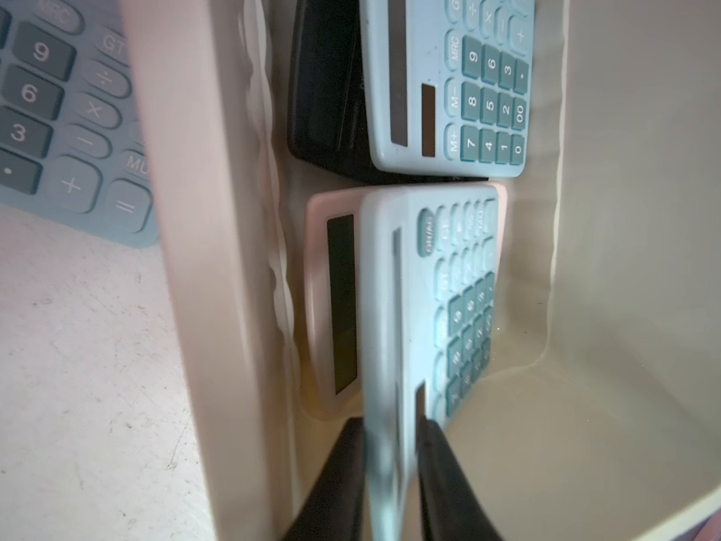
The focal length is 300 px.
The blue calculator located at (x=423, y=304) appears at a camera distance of eleven centimetres.
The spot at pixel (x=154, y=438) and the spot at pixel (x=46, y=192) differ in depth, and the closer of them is the spot at pixel (x=46, y=192).
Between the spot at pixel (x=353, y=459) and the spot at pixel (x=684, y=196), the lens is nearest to the spot at pixel (x=353, y=459).
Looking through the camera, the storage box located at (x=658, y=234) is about fifteen centimetres away.
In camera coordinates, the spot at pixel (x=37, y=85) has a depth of fourteen centimetres.
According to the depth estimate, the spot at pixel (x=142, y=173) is sixteen centimetres from the camera.
